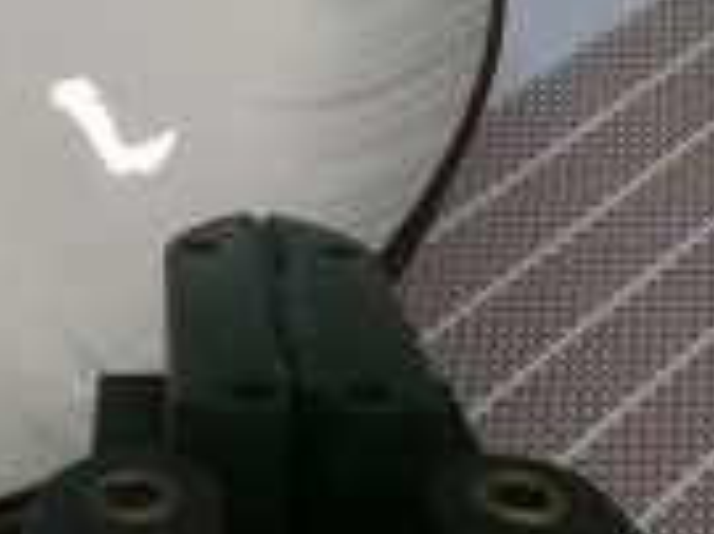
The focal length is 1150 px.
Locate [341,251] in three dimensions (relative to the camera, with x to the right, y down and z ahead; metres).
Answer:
(-0.002, -0.001, 0.106)

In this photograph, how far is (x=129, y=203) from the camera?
6.76 inches

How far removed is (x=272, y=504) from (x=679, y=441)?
10.5 centimetres

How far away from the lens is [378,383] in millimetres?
83

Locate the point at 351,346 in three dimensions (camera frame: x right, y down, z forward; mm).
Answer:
(-1, 6, 88)

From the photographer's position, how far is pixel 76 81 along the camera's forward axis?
181 millimetres

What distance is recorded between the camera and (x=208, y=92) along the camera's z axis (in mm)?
183

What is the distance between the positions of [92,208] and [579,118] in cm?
8.5

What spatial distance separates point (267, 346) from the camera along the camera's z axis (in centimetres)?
8.8

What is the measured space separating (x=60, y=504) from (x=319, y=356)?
0.02m

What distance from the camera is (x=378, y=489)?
0.262ft

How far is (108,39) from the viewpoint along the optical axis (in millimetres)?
186

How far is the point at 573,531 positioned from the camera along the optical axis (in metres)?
0.07

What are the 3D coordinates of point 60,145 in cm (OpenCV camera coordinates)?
(-4.6, -1.9, 17.5)

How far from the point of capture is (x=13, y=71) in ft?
0.59

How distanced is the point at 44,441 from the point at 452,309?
0.07 metres

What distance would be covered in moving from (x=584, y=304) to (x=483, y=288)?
0.01m
